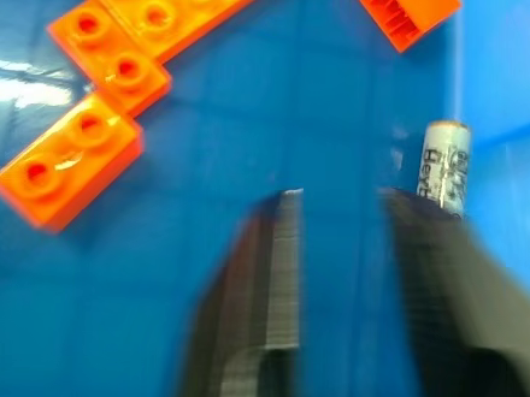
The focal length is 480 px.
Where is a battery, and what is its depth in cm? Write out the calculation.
Pixel: (441, 183)
Opposite edges: (420, 164), (467, 170)
Apparent span = sqrt((467 - 420)^2 + (170 - 164)^2) = 47 px
Real span: about 1.3 cm
Depth = focal length * real span / apparent span = 480 * 1.3 / 47 = 13.3 cm
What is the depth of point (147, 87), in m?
0.125
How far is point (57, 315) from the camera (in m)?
0.114
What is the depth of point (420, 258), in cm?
7.4
